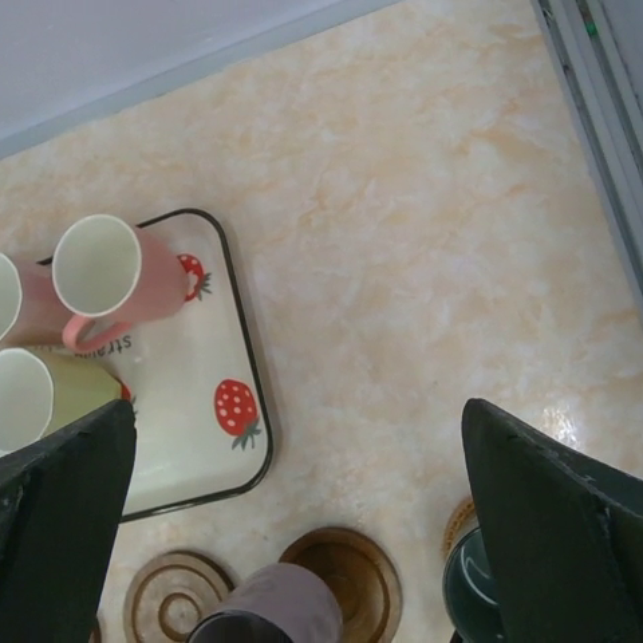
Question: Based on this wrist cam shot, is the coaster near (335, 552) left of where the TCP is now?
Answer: No

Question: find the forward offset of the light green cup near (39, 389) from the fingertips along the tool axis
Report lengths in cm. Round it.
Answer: About 17 cm

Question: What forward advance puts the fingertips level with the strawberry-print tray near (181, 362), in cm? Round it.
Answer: About 24 cm

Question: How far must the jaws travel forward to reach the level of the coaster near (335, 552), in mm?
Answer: About 85 mm

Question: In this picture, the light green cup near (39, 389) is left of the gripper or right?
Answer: Left

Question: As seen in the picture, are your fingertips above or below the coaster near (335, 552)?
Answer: Above

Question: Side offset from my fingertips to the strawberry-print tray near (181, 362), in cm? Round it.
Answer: 12 cm to the left

